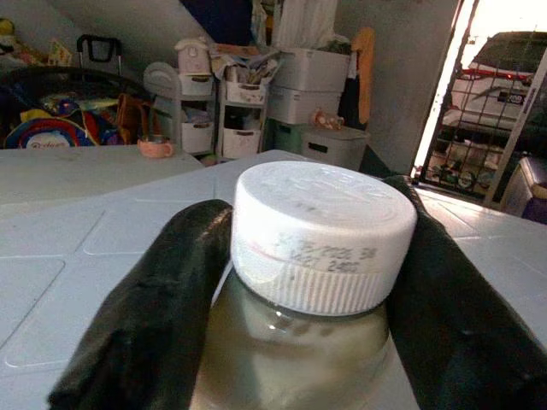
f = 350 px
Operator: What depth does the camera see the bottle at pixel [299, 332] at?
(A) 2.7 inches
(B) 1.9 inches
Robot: (A)
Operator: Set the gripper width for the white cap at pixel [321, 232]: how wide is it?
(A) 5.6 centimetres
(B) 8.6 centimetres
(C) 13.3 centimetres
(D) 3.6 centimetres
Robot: (D)
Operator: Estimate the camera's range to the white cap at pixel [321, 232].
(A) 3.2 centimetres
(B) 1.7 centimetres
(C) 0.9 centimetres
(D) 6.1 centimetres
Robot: (D)
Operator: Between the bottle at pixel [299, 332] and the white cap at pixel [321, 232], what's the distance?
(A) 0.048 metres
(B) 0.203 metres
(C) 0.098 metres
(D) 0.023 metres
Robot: (D)
